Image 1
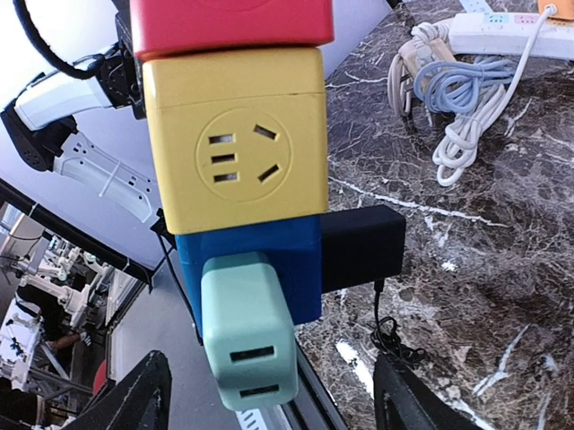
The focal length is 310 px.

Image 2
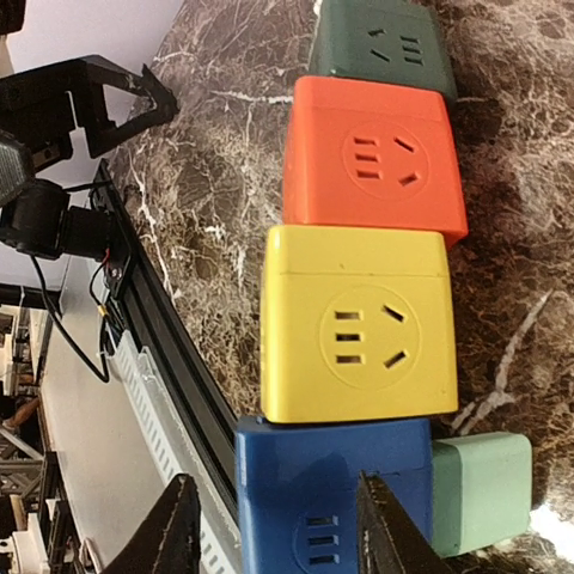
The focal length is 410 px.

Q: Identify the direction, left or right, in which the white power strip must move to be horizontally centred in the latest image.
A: right
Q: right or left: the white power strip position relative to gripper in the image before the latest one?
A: right
